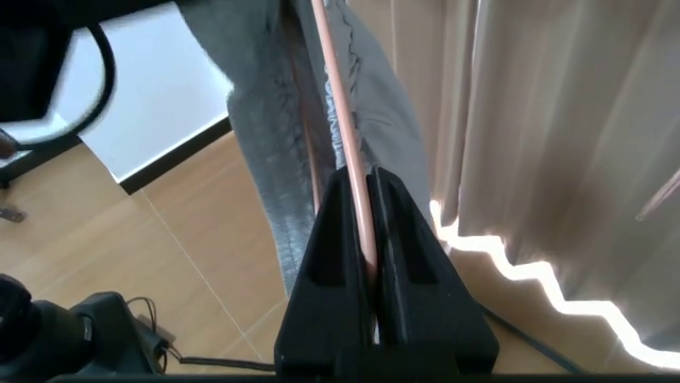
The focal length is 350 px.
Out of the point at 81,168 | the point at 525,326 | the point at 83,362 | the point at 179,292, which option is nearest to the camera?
the point at 83,362

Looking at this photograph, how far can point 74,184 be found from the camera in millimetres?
2103

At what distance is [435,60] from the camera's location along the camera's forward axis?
0.732 m

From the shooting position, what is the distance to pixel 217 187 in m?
1.833

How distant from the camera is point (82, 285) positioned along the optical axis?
5.189 feet

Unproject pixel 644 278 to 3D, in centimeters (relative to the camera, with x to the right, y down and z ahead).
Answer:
(66.2, 18.9, 73.9)

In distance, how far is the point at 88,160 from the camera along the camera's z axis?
2.246m

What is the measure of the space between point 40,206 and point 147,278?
1.073 meters

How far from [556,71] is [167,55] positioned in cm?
182.1

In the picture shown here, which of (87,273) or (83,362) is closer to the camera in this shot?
(83,362)

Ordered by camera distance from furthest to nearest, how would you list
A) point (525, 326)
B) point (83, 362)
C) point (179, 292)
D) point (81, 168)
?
1. point (81, 168)
2. point (179, 292)
3. point (525, 326)
4. point (83, 362)

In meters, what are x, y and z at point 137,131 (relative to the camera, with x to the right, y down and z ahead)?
(-1.104, -0.328, 1.879)

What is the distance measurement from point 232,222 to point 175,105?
81.6 centimetres

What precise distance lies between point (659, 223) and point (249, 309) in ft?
4.065

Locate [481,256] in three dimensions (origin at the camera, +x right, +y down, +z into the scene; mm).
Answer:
(482, 221, 1159)

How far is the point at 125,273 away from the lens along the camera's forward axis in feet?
5.182

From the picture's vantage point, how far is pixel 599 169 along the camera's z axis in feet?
2.048

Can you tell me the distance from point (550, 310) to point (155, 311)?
1456mm

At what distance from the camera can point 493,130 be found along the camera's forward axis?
73.6cm

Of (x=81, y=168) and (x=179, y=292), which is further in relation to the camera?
(x=81, y=168)

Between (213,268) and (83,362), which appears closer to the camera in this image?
(83,362)

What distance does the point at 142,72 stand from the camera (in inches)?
68.61

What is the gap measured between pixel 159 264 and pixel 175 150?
757mm
